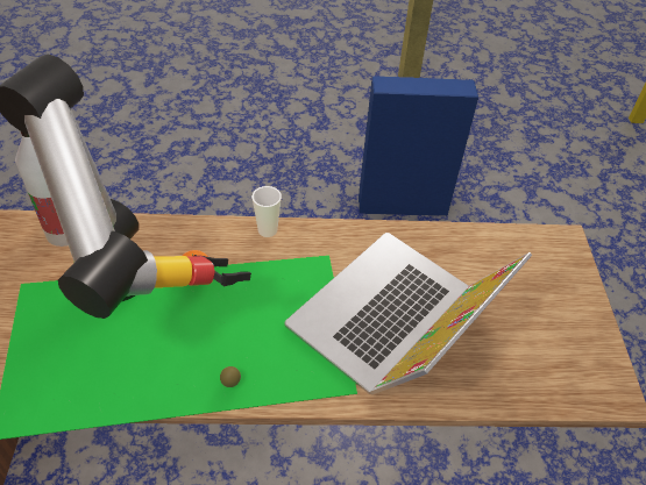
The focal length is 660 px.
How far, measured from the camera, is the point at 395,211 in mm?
2889

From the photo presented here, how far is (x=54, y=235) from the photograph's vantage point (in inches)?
58.12

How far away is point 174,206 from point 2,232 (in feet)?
4.507

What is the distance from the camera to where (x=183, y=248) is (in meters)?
1.514

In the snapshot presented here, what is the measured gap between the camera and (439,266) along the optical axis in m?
1.489

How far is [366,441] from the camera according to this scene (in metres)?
2.225

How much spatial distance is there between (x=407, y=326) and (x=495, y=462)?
1058mm

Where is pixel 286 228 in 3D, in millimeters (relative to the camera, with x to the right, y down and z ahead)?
(-85, -33, 1566)

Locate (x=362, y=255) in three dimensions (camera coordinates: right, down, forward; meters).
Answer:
(0.091, 0.029, 1.502)

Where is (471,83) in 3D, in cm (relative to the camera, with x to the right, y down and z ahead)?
(56.7, -60.6, 247.1)

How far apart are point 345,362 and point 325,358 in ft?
0.137

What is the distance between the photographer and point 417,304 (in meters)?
1.418

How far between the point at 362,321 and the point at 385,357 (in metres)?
0.095

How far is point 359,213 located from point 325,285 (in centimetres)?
148.8

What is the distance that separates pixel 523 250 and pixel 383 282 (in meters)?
0.360

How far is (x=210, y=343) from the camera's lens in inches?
53.17

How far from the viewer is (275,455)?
218.4 cm

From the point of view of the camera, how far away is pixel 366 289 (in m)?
1.440
